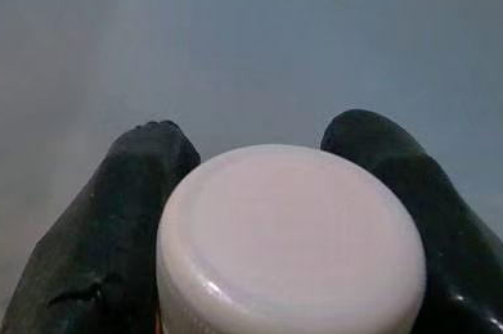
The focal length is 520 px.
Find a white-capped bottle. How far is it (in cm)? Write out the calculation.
Location: (288, 272)
Endpoints: (157, 282), (425, 282)
Apparent span = 425 - 157 = 268 px
Actual span ≈ 2.9 cm
Depth = focal length * actual span / apparent span = 520 * 2.9 / 268 = 5.6 cm
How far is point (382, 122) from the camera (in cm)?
8.9
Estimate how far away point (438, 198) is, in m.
0.07
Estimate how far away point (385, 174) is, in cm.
7.2
